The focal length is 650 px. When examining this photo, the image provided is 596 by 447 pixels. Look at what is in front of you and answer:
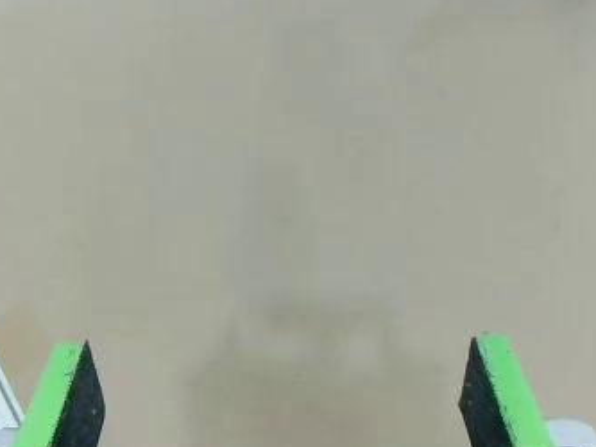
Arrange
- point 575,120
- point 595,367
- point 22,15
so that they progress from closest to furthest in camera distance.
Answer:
point 595,367 < point 575,120 < point 22,15

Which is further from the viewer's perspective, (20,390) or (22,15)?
(22,15)

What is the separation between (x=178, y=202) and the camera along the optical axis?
0.446 m

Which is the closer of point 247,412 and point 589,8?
point 247,412

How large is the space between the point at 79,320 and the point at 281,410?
15.1 centimetres

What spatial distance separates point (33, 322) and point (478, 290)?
0.310 metres

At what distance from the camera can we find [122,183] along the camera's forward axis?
0.450 m

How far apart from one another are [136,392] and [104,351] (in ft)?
0.118

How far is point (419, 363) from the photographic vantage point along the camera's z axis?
1.381ft

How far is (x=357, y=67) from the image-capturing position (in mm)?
463

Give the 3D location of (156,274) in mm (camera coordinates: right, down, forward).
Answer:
(-96, 35, 437)

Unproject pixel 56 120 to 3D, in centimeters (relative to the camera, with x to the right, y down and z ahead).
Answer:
(-18.1, -7.5, 46.1)

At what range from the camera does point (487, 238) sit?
1.430ft

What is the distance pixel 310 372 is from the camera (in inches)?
16.59

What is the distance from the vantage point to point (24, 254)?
0.441 metres

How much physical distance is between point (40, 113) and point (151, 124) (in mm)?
90

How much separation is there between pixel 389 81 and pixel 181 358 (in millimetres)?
243

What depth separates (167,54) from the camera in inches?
18.44

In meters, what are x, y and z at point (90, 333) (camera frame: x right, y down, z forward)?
(-0.142, 0.077, 0.429)

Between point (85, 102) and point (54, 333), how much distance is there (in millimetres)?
171

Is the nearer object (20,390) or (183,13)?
(20,390)

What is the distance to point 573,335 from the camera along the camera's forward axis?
0.421 metres

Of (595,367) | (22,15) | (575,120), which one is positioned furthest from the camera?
(22,15)
